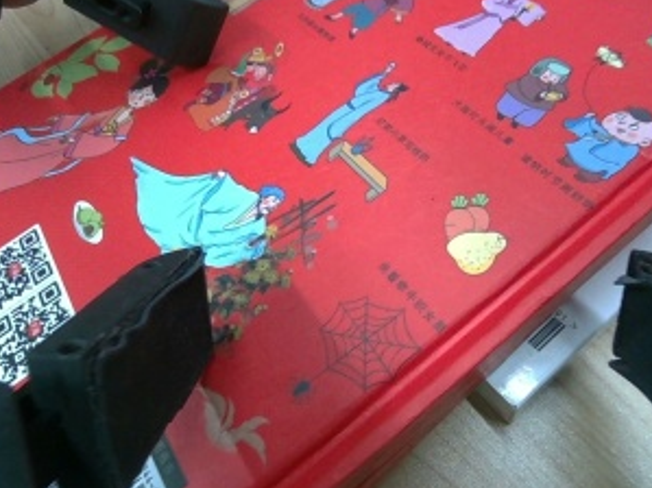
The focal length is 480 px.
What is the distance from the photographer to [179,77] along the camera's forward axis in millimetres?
147

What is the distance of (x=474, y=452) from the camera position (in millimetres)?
112

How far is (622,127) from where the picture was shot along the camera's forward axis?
91 millimetres

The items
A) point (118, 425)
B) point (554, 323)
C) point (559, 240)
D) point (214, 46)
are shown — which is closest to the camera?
point (118, 425)

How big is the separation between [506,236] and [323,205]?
38mm

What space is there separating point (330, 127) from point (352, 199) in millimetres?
31

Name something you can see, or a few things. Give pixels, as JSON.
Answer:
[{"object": "barcode", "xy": [548, 332]}]

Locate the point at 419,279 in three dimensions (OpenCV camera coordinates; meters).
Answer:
(0.018, 0.007, 0.086)

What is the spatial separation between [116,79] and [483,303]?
134 millimetres

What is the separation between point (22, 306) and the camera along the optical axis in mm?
111

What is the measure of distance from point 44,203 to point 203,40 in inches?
2.51

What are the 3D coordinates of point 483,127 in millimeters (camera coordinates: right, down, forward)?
(34, -25, 100)

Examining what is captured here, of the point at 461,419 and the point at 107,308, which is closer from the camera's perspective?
the point at 107,308

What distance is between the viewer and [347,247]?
0.094 metres

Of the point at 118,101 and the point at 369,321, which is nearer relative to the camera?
the point at 369,321

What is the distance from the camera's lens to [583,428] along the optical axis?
4.27 inches

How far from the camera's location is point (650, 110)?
0.300 ft

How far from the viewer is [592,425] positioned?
0.108 meters
